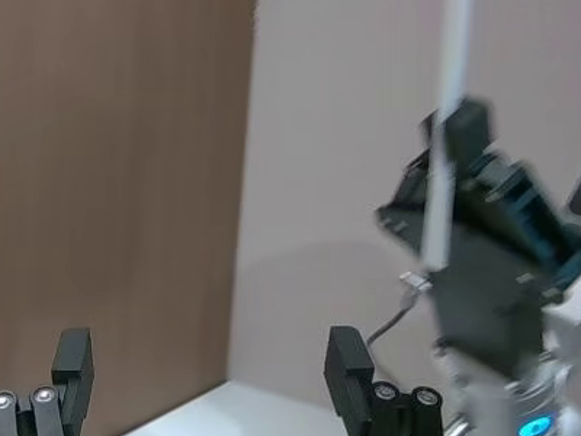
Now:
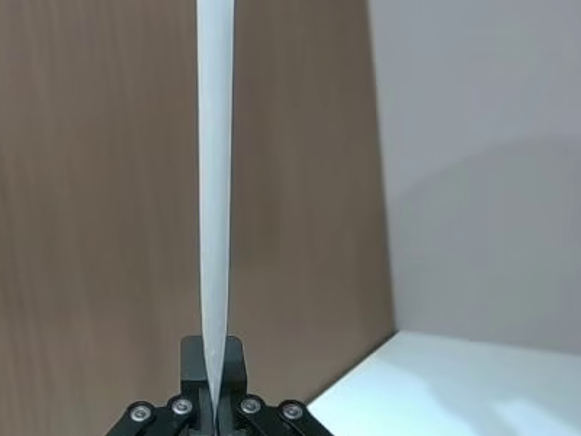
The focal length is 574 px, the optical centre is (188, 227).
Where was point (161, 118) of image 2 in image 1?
[116, 110]
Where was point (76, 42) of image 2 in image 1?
[55, 33]
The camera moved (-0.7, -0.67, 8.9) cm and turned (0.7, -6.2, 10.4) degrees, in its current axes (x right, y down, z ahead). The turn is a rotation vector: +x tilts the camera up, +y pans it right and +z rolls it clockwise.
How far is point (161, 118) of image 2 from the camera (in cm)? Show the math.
Match in image 1: (116, 110)
Lens distortion: small
With the camera's turn undone = (116, 110) rotated by (-0.7, 6.2, -10.4) degrees = (159, 127)
Shift in y = 127 - 118 = 9 px, too small to triangulate
Estimated depth ≈ 52.3 cm
